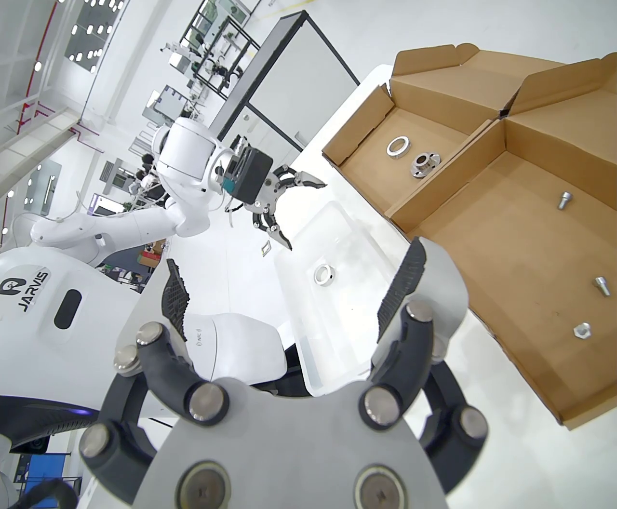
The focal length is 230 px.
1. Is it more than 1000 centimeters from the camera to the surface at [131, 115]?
no
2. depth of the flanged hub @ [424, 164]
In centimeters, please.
I'd estimate 42.6 centimeters.
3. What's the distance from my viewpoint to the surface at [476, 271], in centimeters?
31.7 centimeters.
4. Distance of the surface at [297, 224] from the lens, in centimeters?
I'd estimate 71.4 centimeters.
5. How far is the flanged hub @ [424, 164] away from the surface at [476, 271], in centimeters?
It comes to 22.3 centimeters.
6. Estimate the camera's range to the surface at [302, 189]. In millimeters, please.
756 millimeters.
